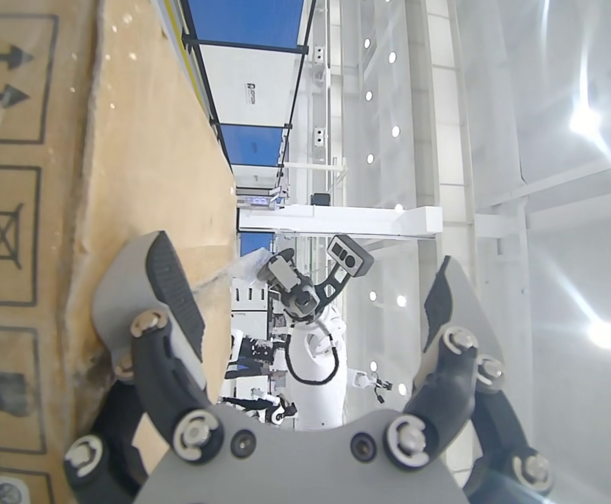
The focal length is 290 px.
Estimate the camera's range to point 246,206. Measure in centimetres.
Roughly 629 centimeters
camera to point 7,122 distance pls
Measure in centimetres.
Roughly 6 centimeters
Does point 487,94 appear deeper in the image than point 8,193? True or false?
True
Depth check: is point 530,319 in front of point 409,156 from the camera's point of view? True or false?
True
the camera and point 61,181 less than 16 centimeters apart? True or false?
True
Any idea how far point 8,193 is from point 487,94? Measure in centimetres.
Roughly 608 centimeters
